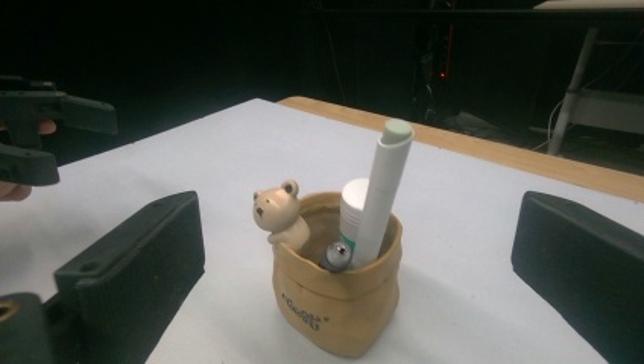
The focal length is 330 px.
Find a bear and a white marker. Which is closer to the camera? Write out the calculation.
Bear: at (275, 205), depth ≈ 17.8 cm
White marker: at (394, 143), depth ≈ 12.2 cm
Depths: 12.2 < 17.8
Closer to the camera: white marker
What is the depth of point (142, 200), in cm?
37.2
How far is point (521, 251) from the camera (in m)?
0.088
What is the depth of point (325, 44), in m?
1.441
